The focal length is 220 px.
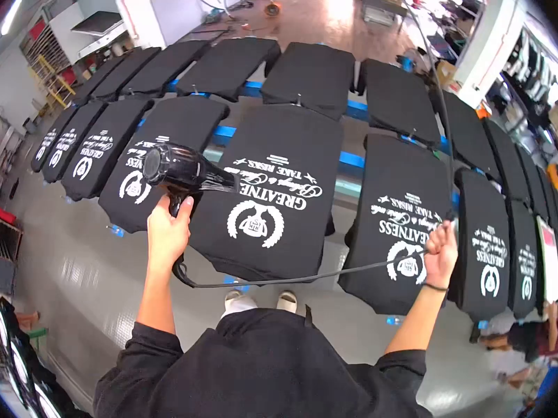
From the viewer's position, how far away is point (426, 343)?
12.02 inches

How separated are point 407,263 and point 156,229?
2.262ft

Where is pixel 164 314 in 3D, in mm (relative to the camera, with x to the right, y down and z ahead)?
(-187, 175, 285)

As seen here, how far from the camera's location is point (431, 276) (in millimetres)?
340

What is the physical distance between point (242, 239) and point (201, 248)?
0.133 m

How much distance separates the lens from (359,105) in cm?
91.6

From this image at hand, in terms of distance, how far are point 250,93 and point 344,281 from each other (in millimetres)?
921

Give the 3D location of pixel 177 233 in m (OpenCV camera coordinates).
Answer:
(-0.161, 0.038, 0.312)

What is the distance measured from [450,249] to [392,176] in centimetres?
42.9

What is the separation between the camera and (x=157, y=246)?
0.950 feet

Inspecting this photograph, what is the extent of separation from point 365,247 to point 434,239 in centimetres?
27.4

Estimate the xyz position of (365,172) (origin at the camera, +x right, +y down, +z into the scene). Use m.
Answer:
(0.318, -0.136, 0.737)

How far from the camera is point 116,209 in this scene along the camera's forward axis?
0.693 meters

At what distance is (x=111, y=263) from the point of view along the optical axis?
1.315 m

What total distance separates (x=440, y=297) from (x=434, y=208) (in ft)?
1.538

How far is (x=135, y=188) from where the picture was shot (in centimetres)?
70.2

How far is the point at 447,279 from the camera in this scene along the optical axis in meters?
0.318

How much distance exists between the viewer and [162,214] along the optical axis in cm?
31.3
